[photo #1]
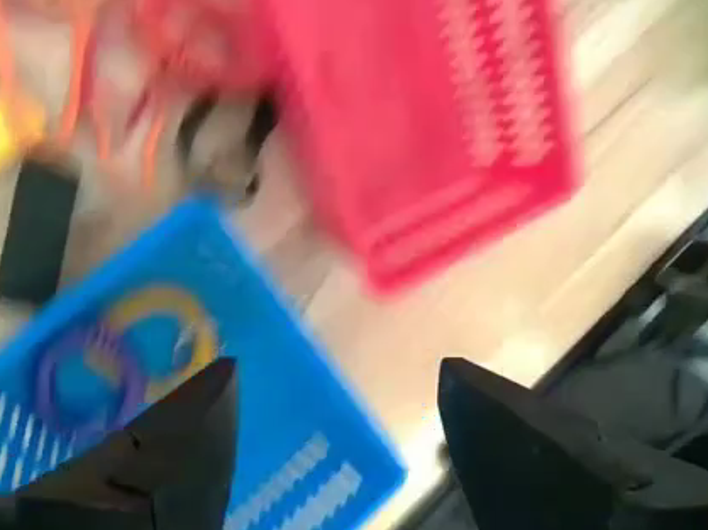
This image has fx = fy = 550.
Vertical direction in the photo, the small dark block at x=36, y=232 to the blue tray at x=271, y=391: down.
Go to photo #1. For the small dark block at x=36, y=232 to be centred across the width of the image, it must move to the right.
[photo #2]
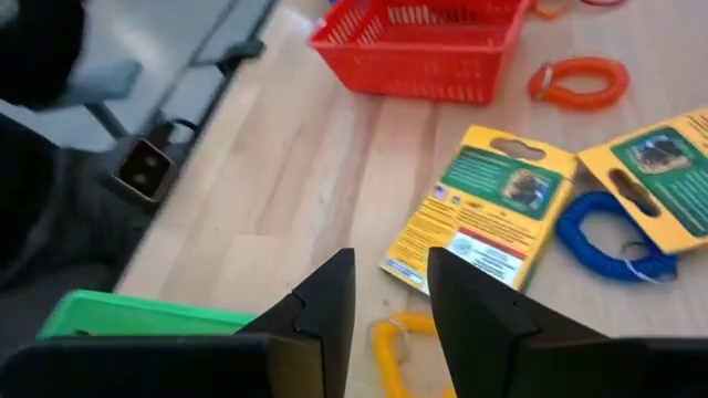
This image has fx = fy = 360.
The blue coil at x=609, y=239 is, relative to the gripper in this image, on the right.
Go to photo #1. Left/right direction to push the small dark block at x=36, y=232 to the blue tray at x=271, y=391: right.
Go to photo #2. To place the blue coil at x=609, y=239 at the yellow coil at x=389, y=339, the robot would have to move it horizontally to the left in the image.
